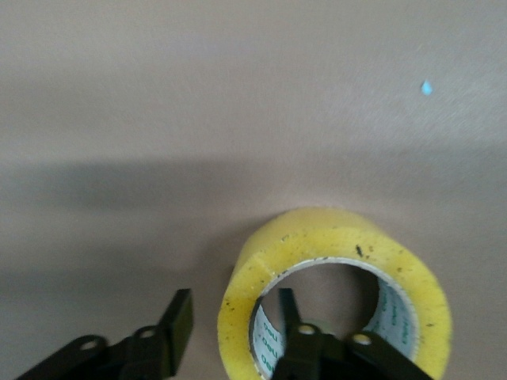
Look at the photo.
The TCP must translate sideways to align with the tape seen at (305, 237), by 1.3 inches to the right.
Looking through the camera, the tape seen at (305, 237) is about 5.5 inches away.
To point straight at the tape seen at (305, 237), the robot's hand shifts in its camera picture up.
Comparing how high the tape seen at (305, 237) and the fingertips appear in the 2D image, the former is higher.
